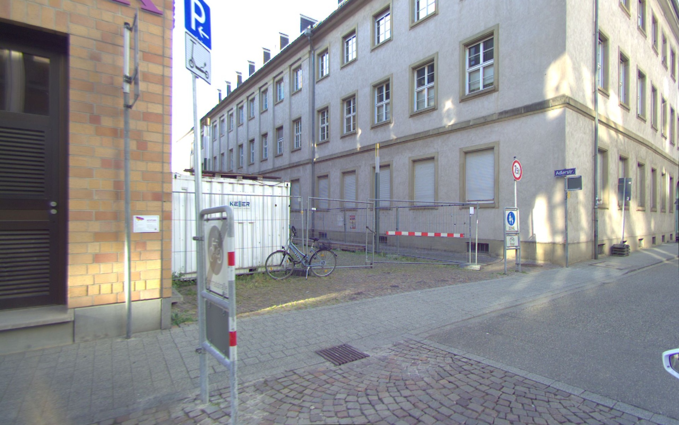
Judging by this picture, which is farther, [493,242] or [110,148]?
[493,242]

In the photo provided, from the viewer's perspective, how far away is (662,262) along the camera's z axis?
1117cm

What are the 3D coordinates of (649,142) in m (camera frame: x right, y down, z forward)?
(16.10, -3.66, 18.27)

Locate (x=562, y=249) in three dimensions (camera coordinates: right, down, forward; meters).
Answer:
(7.10, 1.08, 11.22)

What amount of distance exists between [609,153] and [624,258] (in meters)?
4.65

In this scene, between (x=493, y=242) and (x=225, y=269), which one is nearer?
(x=225, y=269)

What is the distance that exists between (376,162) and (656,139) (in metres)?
16.9

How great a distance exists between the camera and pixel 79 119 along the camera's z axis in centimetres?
413

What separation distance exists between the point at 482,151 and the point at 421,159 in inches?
123

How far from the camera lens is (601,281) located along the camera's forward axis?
8303 mm

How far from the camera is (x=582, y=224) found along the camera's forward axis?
1242 cm

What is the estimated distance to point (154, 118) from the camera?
4636 millimetres

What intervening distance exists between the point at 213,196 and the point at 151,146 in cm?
363

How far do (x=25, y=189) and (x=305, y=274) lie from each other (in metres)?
5.77

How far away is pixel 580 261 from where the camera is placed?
36.7ft

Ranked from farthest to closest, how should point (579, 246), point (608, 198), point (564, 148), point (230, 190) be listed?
1. point (608, 198)
2. point (579, 246)
3. point (564, 148)
4. point (230, 190)

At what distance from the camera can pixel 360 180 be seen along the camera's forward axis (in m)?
19.3

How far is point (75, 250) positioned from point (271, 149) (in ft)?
80.5

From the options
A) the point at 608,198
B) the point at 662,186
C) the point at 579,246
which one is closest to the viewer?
the point at 579,246

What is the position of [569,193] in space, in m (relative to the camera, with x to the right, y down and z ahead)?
(7.59, -0.70, 11.61)

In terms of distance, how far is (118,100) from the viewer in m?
4.42

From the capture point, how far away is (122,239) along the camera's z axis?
14.3ft

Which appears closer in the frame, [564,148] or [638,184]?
[564,148]
